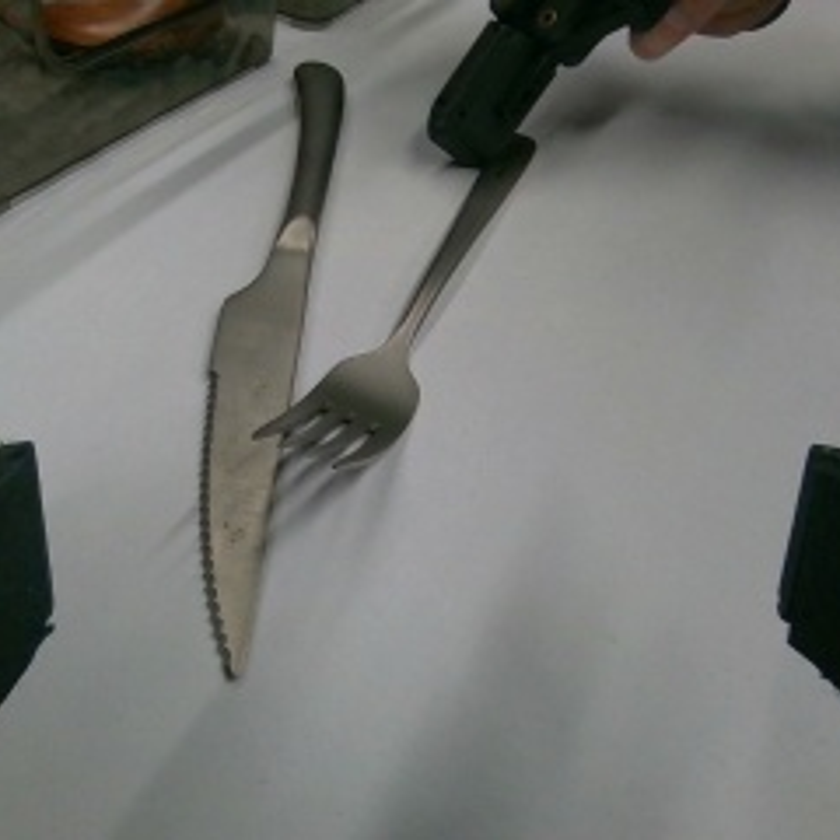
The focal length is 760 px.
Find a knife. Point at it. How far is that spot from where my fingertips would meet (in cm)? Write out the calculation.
Where the fingertips would meet: at (411, 470), depth ~ 11.4 cm
Knife: at (260, 320), depth ~ 19.0 cm
Ahead = object depth - fingertip depth = 19.0 - 11.4 = 7.6 cm
Right of the fingertips ~ -3.1 cm
Down from the fingertips ~ -3.2 cm
Total distance = sqrt(ahead**2 + right**2 + down**2) = sqrt(7.6**2 + (-3.1)**2 + (-3.2)**2) = 8.8 cm
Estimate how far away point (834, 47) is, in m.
0.38
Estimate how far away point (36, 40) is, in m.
0.19
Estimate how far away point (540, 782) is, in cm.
12.9
